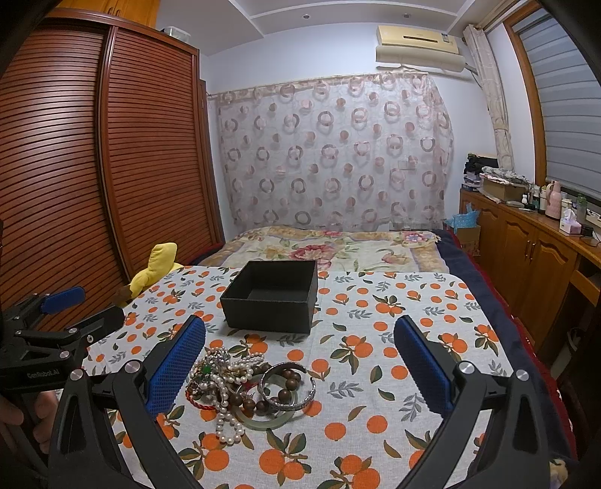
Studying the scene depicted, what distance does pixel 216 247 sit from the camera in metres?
1.411

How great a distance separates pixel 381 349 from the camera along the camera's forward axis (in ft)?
0.879

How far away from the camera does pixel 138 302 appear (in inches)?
16.16

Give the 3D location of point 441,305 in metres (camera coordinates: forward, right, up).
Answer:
(0.326, 0.238, -0.086)

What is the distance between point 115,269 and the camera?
2.466 ft

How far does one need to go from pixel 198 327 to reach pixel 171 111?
4.379 ft

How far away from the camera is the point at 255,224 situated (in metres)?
2.415

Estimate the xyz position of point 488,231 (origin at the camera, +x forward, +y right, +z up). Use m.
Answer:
(1.337, 1.461, 0.173)

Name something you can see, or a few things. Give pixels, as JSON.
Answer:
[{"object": "air conditioner", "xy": [417, 47]}]

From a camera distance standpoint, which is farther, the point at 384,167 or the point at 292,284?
the point at 384,167

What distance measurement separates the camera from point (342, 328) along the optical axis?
0.319 meters

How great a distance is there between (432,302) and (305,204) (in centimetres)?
197.7

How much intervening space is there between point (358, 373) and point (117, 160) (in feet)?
3.527

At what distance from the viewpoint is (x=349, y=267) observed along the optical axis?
1094mm

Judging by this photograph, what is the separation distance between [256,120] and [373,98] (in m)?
1.147

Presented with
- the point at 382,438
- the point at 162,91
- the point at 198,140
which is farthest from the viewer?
the point at 198,140

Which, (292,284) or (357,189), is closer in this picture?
(292,284)

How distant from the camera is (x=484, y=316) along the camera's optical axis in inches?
10.79
